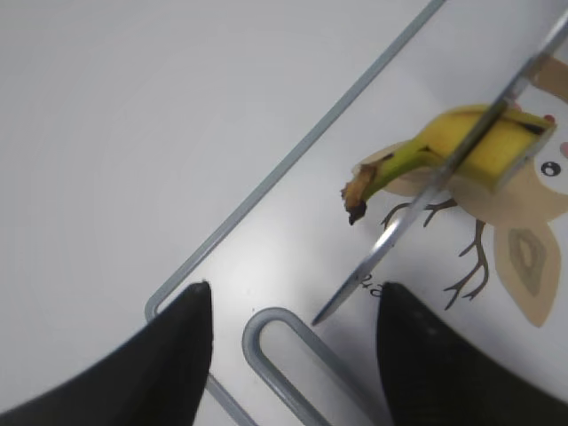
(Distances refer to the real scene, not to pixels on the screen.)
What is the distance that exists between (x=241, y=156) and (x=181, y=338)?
0.221m

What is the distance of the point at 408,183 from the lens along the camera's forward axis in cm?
28.7

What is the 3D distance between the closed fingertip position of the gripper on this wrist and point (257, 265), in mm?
167

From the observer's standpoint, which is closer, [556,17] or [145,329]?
[145,329]

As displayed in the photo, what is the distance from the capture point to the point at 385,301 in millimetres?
105

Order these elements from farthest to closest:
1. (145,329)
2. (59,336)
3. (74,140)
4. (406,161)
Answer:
1. (74,140)
2. (59,336)
3. (406,161)
4. (145,329)

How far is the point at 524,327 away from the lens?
26.0 cm

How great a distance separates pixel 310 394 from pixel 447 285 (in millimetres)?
107

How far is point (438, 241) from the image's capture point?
0.276 m

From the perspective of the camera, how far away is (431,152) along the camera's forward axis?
260 millimetres

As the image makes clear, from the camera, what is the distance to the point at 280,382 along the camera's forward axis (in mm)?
267

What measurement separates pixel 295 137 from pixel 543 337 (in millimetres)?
197

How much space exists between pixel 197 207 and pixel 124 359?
0.733 feet

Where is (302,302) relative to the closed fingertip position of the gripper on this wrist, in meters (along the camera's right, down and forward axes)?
(0.008, 0.032, 0.157)

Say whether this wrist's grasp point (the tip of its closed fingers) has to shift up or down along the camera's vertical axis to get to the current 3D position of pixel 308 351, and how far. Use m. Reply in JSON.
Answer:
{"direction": "down", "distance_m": 0.062}

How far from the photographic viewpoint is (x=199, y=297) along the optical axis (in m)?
0.108

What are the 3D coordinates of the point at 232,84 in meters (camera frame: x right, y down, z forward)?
(-0.040, -0.085, 0.320)

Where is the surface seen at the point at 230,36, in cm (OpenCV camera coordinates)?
(-4.2, -12.3, 33.0)

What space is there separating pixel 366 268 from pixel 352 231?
0.083 ft

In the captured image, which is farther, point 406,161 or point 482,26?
point 482,26

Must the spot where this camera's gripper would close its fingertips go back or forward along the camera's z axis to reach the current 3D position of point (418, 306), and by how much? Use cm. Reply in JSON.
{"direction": "back", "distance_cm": 2.1}

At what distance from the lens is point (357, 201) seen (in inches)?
11.32

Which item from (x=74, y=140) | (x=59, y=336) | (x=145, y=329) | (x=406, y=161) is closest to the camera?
(x=145, y=329)

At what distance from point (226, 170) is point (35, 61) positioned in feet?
0.595

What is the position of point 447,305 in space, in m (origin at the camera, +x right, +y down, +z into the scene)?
(0.098, 0.064, 0.267)

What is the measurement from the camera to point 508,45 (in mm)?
302

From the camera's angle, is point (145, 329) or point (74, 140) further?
point (74, 140)
